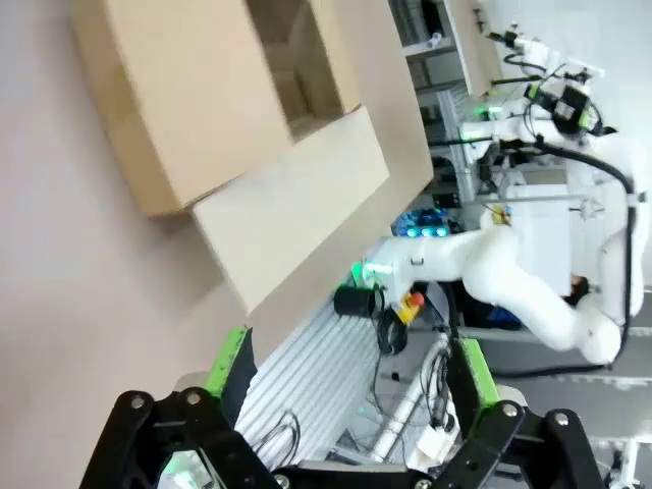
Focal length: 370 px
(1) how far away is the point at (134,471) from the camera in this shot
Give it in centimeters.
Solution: 7.7 centimeters
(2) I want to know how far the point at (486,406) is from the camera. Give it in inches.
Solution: 3.8 inches
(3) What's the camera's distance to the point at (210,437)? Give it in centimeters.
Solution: 8.2 centimeters
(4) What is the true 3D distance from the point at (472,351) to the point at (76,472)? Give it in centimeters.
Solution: 38.9 centimeters
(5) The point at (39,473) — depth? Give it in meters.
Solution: 0.236 meters
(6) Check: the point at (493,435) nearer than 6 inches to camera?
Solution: yes
